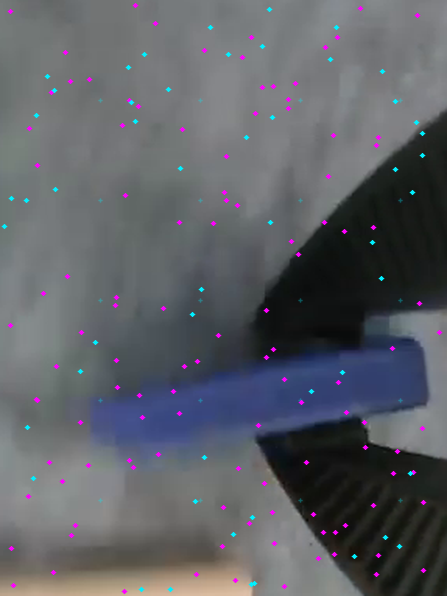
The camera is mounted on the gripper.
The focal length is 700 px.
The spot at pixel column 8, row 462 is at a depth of 10.0 cm.
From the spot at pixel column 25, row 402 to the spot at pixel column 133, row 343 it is 1.9 cm.
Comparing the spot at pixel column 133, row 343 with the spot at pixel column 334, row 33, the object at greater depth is the spot at pixel column 334, row 33.
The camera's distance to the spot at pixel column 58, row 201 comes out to 10.7 cm.
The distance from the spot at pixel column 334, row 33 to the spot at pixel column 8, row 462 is 9.4 cm.
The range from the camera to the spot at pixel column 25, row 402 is 10.2 cm.
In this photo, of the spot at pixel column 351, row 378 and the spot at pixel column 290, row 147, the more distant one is the spot at pixel column 290, row 147.
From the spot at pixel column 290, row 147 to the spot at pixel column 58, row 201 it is 4.4 cm.
